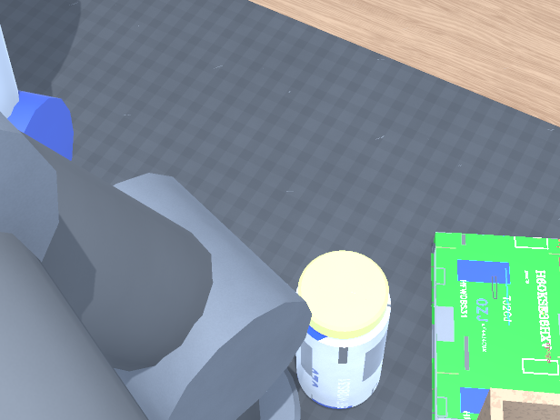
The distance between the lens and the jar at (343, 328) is 56.7 centimetres.
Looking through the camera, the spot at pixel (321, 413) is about 67.7 centimetres away.
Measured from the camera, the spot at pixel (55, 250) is 32.8 centimetres away.
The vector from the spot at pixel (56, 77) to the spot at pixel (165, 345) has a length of 48.8 centimetres.
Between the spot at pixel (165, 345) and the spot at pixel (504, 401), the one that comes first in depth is the spot at pixel (165, 345).
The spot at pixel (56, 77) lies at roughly 85.9 centimetres from the camera.
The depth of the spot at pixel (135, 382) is 46.1 centimetres.
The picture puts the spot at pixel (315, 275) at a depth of 58.7 centimetres.
